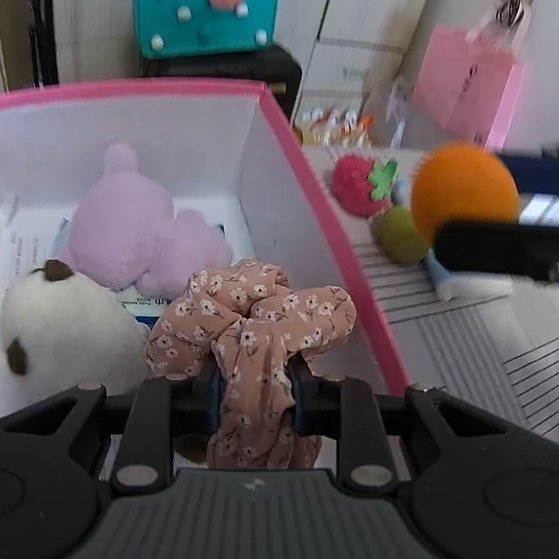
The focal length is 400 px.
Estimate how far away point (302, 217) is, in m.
0.219
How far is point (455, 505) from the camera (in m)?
0.047
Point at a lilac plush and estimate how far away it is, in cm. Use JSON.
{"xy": [126, 232], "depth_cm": 22.8}
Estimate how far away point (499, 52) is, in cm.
72.5
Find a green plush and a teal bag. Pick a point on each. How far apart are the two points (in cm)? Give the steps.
Green plush: pixel (397, 235), depth ≈ 31.4 cm
Teal bag: pixel (203, 3), depth ≈ 66.1 cm
Offset across the image ≈ 53.8 cm
Depth offset = 66.1 - 31.4 = 34.7 cm
Straight-line distance = √(offset across the image² + depth offset²) = √(53.8² + 34.7²) = 64.0 cm
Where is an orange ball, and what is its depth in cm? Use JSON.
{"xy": [459, 182], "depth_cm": 11.2}
